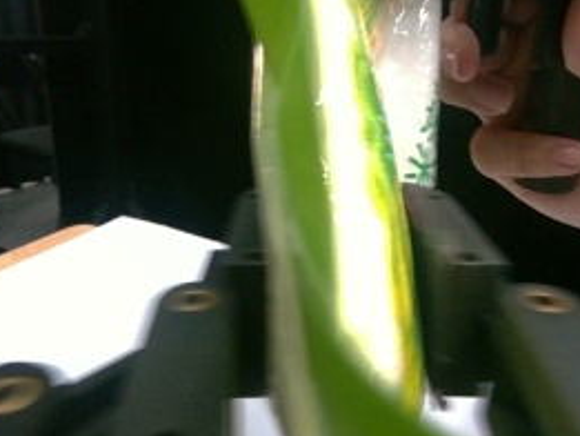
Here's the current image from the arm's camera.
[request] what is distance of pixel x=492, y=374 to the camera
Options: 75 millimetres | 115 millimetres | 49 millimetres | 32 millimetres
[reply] 75 millimetres
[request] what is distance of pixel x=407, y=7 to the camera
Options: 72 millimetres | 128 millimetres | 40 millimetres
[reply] 128 millimetres
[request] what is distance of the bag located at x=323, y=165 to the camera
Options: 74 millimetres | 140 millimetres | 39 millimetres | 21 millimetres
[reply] 74 millimetres
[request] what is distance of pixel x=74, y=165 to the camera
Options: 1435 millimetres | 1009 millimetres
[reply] 1435 millimetres
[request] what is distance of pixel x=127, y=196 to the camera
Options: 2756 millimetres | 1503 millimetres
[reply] 1503 millimetres
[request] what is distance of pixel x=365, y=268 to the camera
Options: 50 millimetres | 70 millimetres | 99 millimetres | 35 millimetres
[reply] 70 millimetres
